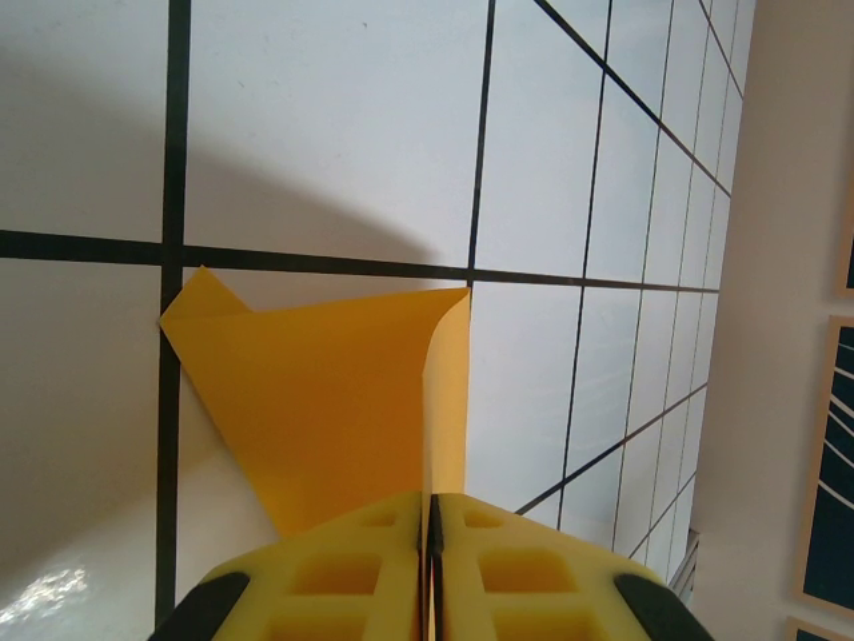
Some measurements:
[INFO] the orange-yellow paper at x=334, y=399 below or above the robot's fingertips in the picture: above
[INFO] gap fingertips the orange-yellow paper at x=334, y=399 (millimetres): 30
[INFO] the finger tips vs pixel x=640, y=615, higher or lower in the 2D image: higher
